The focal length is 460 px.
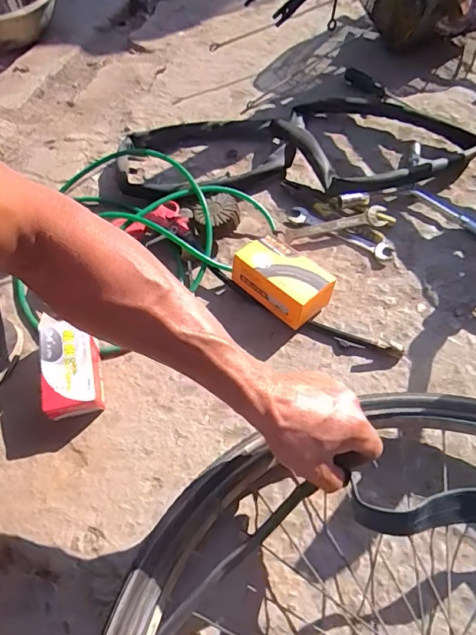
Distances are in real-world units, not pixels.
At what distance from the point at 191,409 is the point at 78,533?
0.182m

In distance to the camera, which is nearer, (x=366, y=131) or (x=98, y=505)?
(x=98, y=505)

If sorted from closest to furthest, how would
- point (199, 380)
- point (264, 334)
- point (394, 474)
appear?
point (199, 380)
point (394, 474)
point (264, 334)

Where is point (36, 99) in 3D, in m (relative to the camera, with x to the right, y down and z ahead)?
(-0.438, -0.474, 0.992)

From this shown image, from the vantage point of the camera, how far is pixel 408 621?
1.435ft

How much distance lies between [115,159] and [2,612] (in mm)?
676

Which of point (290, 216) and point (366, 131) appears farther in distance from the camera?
point (366, 131)

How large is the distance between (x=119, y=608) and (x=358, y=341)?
1.316ft

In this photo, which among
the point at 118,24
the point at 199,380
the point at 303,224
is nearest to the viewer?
the point at 199,380

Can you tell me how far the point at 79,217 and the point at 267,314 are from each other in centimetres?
32.4

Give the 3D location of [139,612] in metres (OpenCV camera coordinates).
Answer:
(-0.085, 0.256, 0.397)

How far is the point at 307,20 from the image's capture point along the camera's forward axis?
113.4 cm

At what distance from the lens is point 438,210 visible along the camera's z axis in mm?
744

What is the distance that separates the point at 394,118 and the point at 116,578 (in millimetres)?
866

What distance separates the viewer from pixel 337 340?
61.2cm

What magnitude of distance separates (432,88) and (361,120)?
0.732ft

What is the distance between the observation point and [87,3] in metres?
1.255

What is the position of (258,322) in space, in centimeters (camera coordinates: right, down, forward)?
(2.8, 0.7, 63.3)

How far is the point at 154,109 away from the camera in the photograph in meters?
0.938

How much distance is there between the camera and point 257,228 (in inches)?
29.17

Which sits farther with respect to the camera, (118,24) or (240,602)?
(118,24)

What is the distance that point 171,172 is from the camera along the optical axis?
0.817 m

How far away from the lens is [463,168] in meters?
0.790
